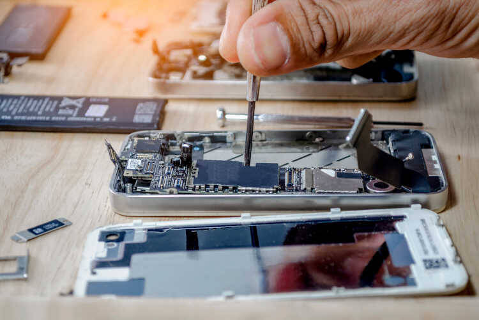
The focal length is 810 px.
Relative to the camera, is pixel (262, 260) nearer than the blurred background tool at (301, 119)? Return a boolean. -> True
how far apart pixel (309, 73) and the phone chassis at (267, 155)
Measure in millimeters. -> Around 59 millimetres
How much distance separates the camera from the black rectangular component at (237, 174) in millimeters? -> Around 284 millimetres
Where along the depth axis is the phone chassis at (267, 155), counting from the camera in millimeters? -> Around 301 millimetres
Give me the range from the camera to pixel (65, 54). Measure in millimeters. -> Around 380 millimetres
Quick one: depth of pixel (143, 46) in millimeters? -> Around 385 millimetres
